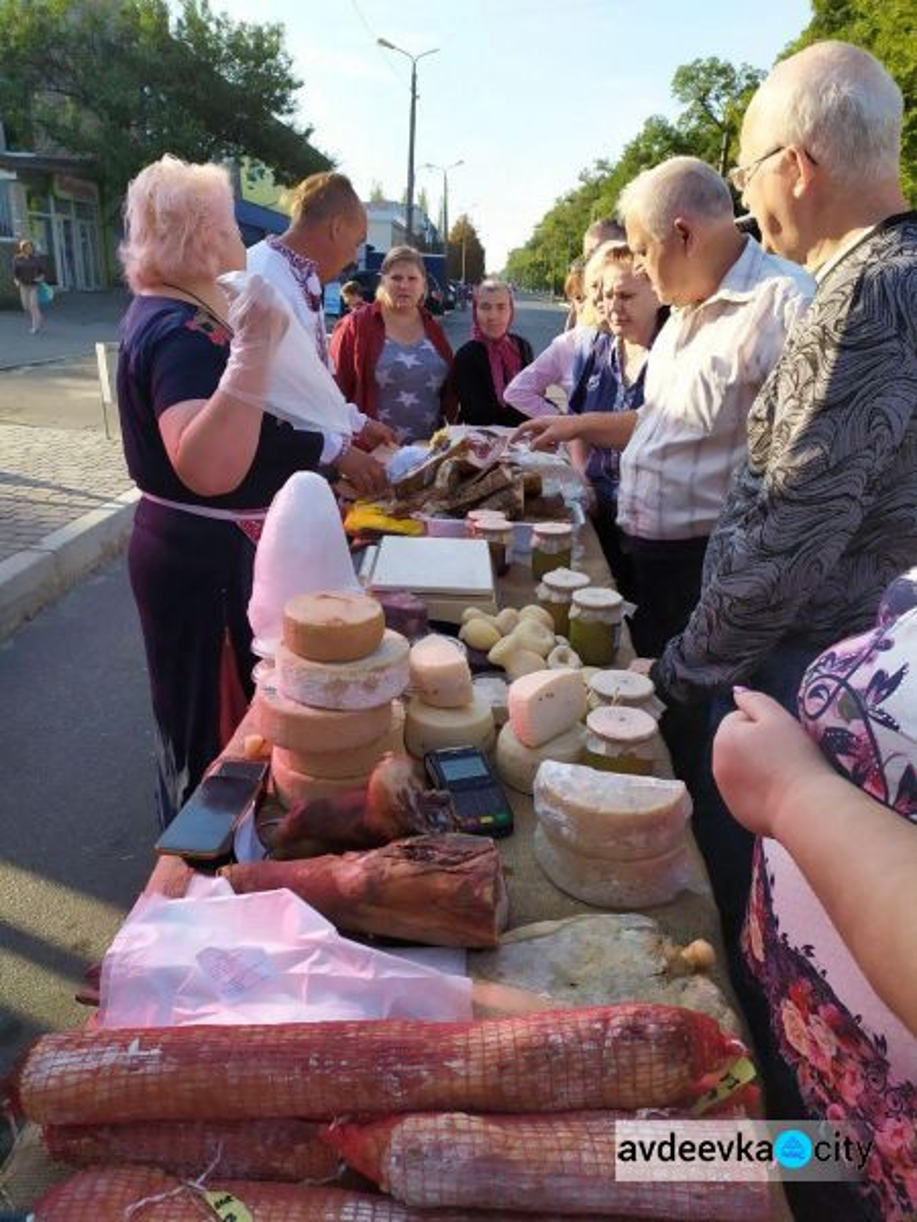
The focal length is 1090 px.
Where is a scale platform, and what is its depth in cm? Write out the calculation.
Location: (435, 573)
Edge pixels: (365, 559), (494, 589)
Size in the image = √((494 - 365)² + (589 - 559)²) = 132 px
Real size ≈ 26.0 cm
Depth = focal length · real size / size in the image = 1090 · 26.0 / 132 = 214.7 cm
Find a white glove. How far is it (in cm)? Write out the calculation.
Location: (251, 337)
Edge pixels: (249, 404), (255, 275)
Size in the image = √((255 - 249)² + (404 - 275)²) = 129 px
Real size ≈ 20.3 cm
Depth = focal length · real size / size in the image = 1090 · 20.3 / 129 = 171.5 cm
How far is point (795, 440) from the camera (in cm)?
155.2
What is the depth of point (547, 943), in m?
1.33
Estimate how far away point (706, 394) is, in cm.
209.1
